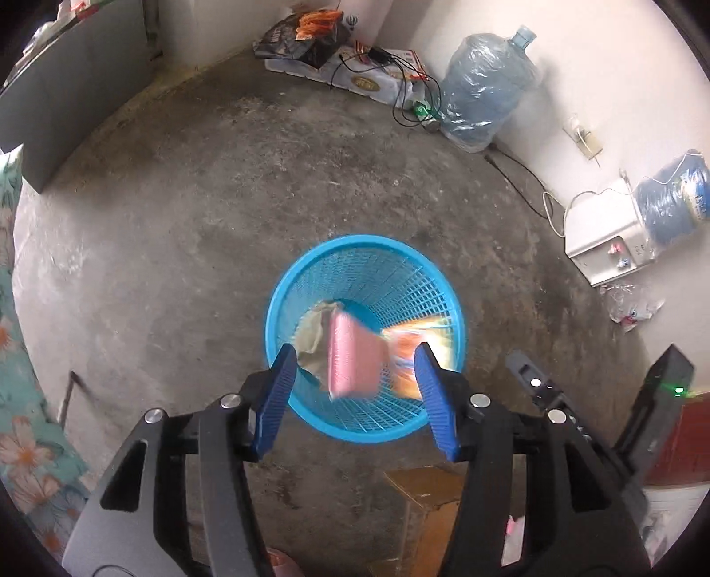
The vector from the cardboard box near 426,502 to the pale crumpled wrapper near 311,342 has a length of 33 cm.
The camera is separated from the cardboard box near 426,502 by 32 cm.
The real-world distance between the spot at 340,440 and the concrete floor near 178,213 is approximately 58 cm.
